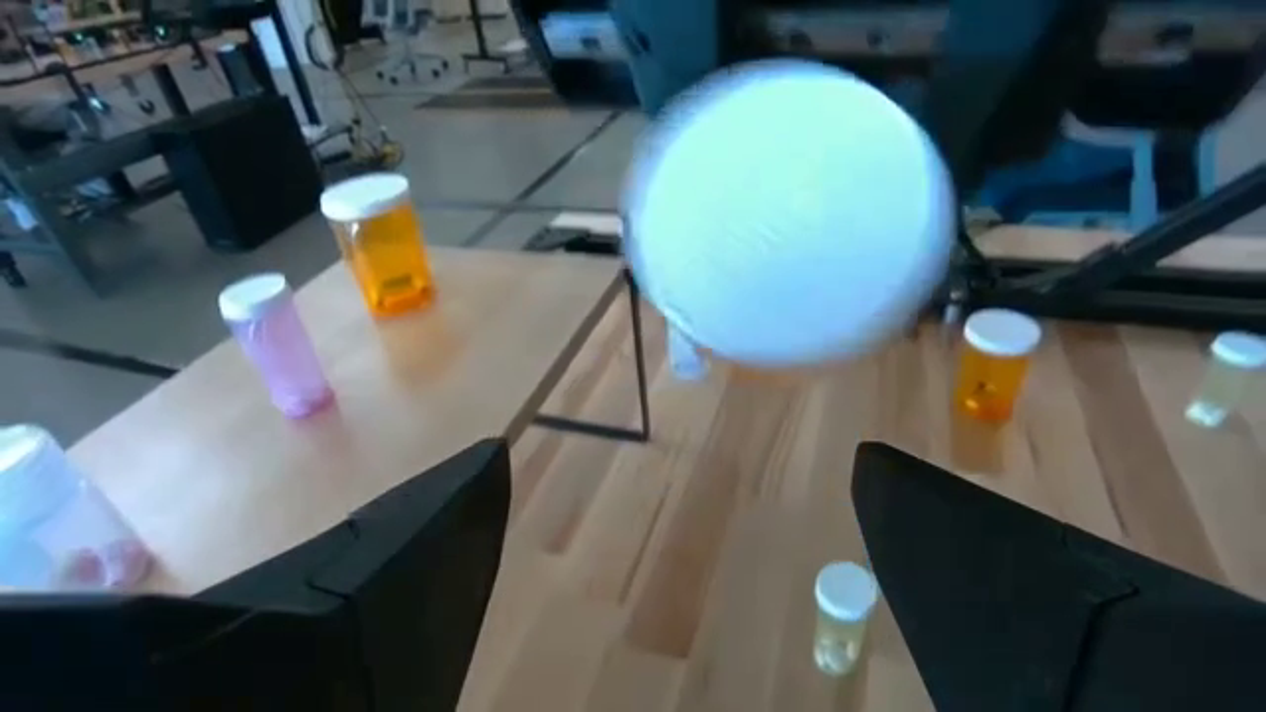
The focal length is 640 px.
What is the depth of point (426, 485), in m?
0.084
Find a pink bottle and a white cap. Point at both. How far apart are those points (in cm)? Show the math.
Pink bottle: at (258, 299), depth ~ 26.3 cm
White cap: at (1003, 333), depth ~ 42.8 cm
Offset across the image ~ 40.4 cm
Depth offset = 42.8 - 26.3 = 16.5 cm
Straight-line distance = sqrt(offset across the image**2 + depth offset**2) = sqrt(40.4**2 + 16.5**2) = 43.6 cm
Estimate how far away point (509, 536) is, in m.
0.411
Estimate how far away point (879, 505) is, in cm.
9.8
